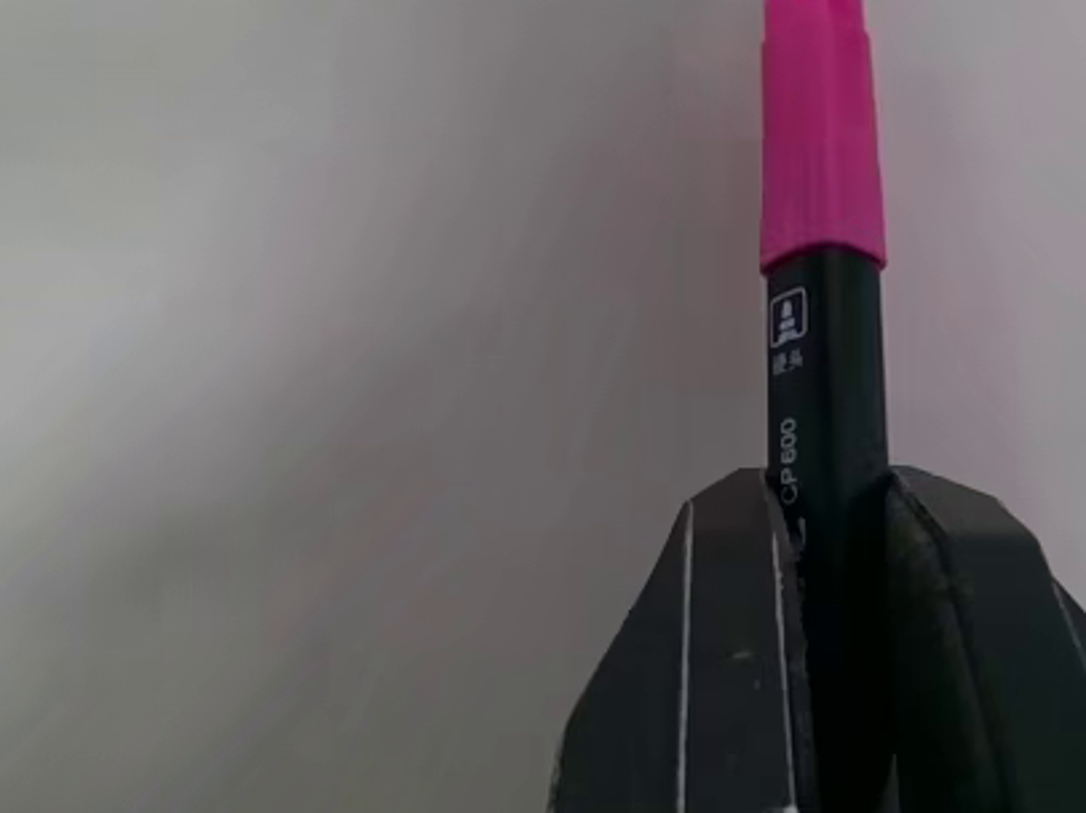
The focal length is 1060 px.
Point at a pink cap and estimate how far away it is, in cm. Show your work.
Position in the image: (817, 121)
Edge pixels: (763, 120), (876, 120)
Size in pixels = 876 − 763 = 113 px
Physical size ≈ 1.1 cm
Depth = focal length × physical size / size in pixels = 1060 × 1.1 / 113 = 10.3 cm
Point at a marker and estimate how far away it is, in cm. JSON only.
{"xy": [822, 423], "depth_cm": 9.5}
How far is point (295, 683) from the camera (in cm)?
10.4
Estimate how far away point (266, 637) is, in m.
0.104
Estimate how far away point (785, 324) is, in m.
0.099
